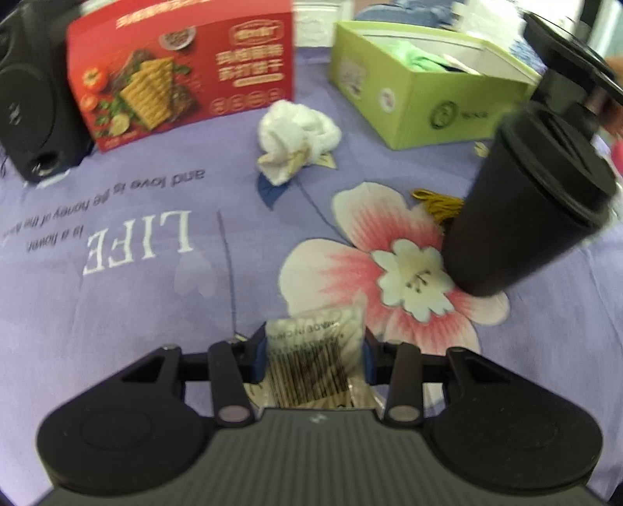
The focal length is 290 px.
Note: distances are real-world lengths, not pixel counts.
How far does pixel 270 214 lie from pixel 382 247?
8.3cm

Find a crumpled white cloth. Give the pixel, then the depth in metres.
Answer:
[298, 140], 0.184 metres

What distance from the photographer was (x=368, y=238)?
0.20m

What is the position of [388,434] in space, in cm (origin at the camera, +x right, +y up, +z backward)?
(1.5, -3.8, -5.3)

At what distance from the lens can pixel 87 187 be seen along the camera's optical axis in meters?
0.21

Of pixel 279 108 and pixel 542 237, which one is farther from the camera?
pixel 279 108

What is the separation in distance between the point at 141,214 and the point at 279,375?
0.17m

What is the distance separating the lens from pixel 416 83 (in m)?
0.20

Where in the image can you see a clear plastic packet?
[315, 364]

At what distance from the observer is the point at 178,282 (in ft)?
0.56

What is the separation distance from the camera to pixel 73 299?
0.505ft

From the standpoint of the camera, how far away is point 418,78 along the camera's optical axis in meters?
0.19

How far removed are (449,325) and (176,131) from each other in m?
0.30

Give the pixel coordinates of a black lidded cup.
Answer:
(526, 206)

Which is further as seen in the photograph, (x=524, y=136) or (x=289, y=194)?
(x=289, y=194)

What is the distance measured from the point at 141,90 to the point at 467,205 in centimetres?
30.0

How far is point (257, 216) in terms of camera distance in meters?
0.20

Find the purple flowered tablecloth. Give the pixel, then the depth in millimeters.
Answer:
(129, 296), 162 millimeters

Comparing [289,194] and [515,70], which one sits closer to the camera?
[289,194]

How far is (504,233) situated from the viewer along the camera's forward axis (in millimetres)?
134

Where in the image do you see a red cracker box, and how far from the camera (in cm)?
(183,70), 21.1 cm

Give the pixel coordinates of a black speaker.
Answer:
(31,97)

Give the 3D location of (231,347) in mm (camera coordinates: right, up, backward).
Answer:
(-31, -31, -95)
